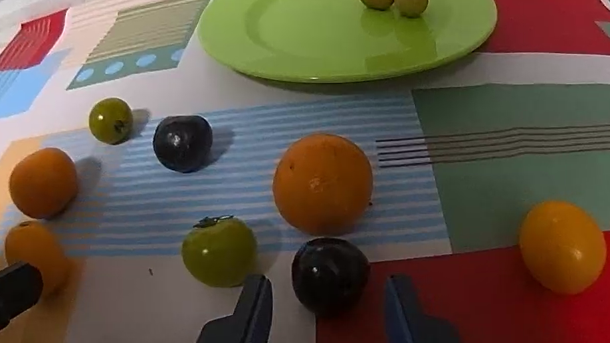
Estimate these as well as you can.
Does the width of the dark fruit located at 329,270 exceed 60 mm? No.
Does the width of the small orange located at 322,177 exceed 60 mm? No.
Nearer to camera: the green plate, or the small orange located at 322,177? The small orange.
